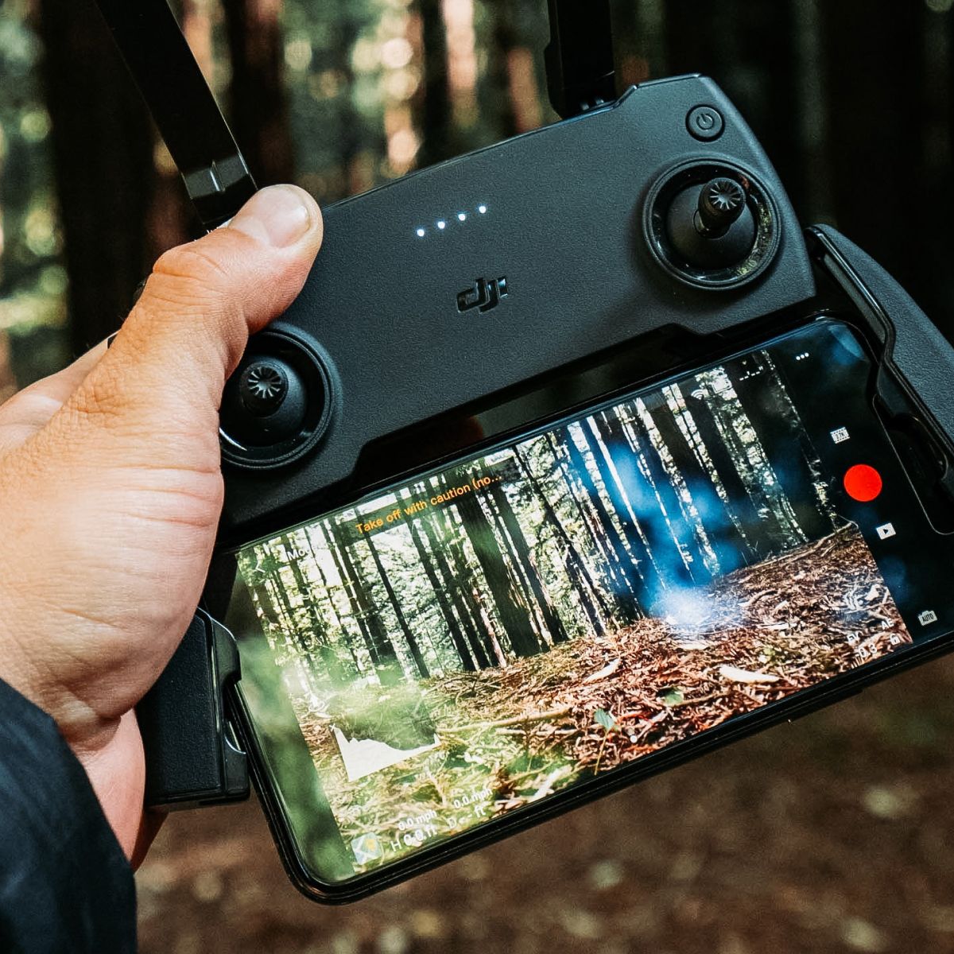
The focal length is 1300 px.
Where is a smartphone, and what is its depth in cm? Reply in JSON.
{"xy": [589, 608], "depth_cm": 25.8}
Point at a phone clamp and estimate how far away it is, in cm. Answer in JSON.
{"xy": [195, 731], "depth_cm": 25.3}
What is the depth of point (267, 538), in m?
0.259
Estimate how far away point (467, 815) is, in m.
0.253
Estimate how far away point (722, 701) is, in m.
0.254
